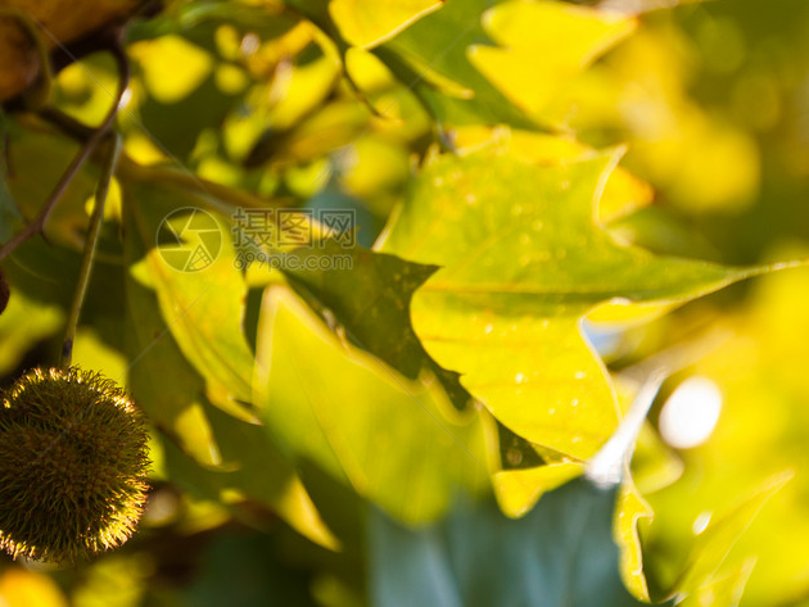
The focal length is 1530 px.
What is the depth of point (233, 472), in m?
0.265
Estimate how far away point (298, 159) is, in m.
0.326
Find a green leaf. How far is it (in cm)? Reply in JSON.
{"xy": [528, 285], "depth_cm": 25.1}
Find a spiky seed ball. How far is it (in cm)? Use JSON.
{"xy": [55, 466], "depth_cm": 23.1}
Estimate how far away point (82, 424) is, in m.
0.231
